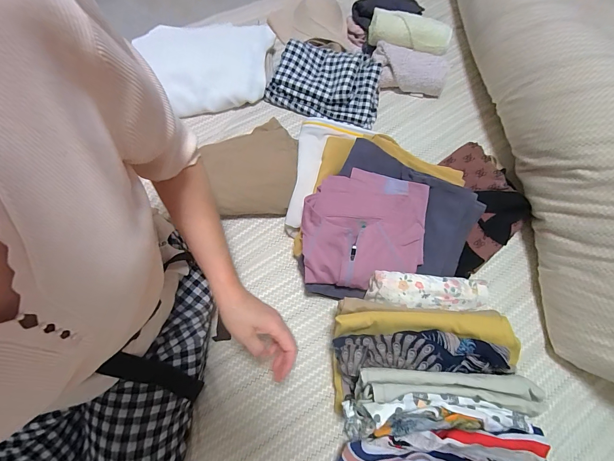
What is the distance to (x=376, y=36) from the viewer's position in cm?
64.6

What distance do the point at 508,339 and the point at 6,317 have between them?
0.540 m

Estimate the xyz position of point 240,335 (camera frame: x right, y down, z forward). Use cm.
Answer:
(-8.5, 13.4, 39.6)

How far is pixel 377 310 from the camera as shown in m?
0.461

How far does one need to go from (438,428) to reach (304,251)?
0.299 meters

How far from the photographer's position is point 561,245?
50.4 cm

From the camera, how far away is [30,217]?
19.2 centimetres

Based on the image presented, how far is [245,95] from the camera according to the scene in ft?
2.165

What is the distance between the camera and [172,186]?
0.392 metres

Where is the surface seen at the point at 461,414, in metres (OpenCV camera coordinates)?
(0.191, 0.228, 0.380)

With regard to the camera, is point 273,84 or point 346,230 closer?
point 346,230

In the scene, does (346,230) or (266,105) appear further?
(266,105)

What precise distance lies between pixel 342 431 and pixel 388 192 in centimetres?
40.2

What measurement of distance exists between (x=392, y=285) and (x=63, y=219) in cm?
40.5

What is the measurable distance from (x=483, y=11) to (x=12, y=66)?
836 millimetres

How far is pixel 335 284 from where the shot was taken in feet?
1.736

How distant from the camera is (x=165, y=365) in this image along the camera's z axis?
47.0cm

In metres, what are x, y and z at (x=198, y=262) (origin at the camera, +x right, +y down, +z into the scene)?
(-0.142, 0.041, 0.404)

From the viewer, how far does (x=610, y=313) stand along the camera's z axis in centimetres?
44.4

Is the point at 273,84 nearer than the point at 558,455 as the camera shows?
No

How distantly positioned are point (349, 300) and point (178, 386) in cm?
29.6
